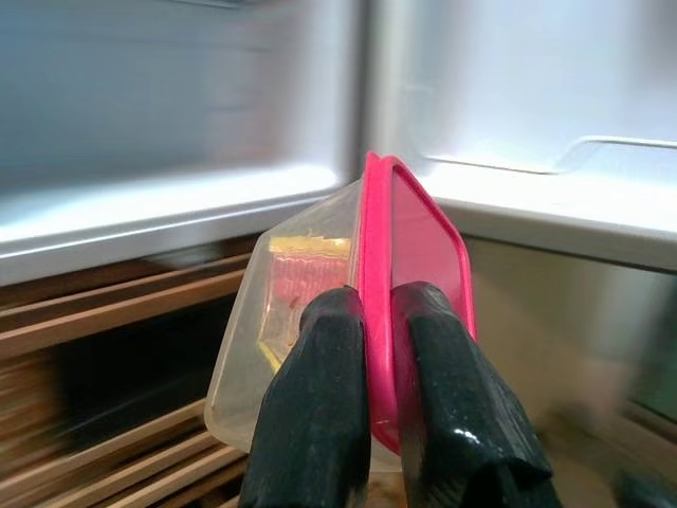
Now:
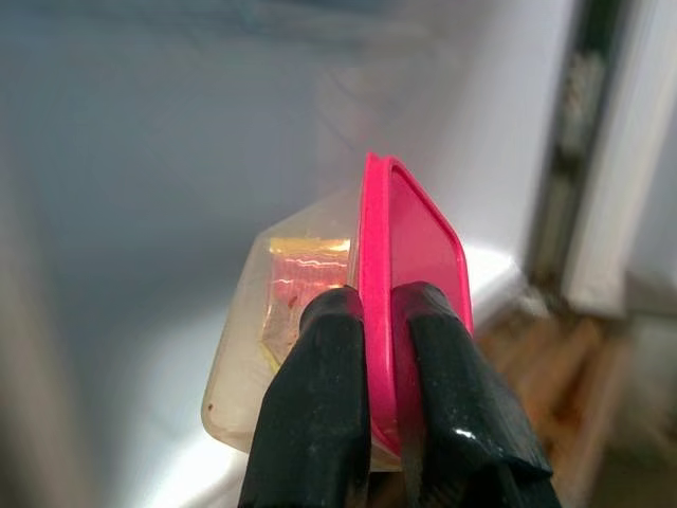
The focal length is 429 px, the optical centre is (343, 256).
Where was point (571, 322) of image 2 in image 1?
hidden
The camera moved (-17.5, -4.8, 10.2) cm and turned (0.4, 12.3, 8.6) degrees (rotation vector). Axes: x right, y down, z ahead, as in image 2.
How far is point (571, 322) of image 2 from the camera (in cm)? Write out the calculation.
Match in image 1: hidden, so can't triangulate
Depth by eye ≈ 35.9 cm
